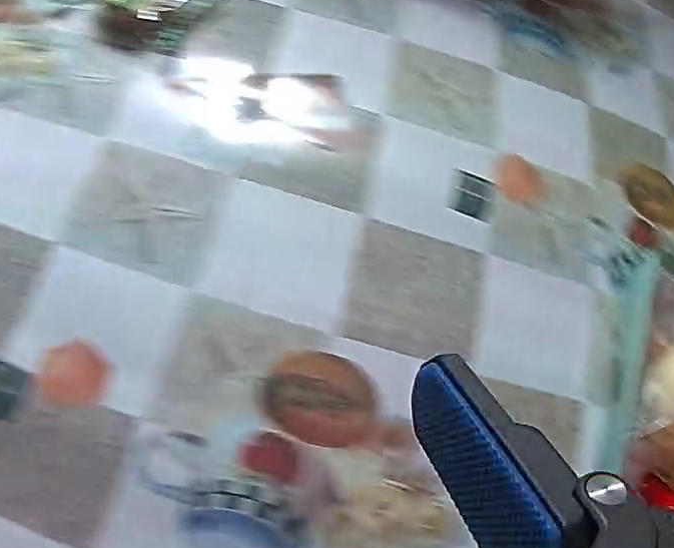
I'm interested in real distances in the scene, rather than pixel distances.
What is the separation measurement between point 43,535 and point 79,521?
1.6cm

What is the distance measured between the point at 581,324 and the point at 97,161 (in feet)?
0.846

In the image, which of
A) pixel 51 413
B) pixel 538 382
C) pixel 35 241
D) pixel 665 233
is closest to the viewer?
pixel 51 413

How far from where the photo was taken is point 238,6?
334mm

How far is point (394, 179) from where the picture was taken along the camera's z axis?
0.309 metres

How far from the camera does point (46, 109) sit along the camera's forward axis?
0.280 metres

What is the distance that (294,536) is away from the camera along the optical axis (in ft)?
0.777

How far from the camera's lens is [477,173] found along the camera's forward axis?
1.056 ft

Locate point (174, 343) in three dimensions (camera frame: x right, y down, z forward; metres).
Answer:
(-0.068, 0.030, 0.255)

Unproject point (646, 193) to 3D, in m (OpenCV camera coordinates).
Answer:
(0.196, -0.040, 0.346)

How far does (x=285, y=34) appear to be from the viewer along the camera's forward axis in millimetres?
332

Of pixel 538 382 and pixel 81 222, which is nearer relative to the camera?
pixel 81 222

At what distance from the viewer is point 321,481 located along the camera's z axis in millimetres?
248

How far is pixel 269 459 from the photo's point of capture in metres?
0.246

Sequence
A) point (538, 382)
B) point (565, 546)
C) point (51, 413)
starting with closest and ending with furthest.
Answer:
point (565, 546) < point (51, 413) < point (538, 382)

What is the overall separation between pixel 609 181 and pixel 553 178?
43mm

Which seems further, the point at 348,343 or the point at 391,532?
the point at 348,343

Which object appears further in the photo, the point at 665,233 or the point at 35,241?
the point at 665,233

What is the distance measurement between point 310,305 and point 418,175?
91 millimetres

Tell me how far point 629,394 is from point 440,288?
0.122 m

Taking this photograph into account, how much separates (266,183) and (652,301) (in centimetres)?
22.2

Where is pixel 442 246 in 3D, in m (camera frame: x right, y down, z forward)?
(0.052, -0.012, 0.301)

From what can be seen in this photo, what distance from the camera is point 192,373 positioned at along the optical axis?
25.2 cm
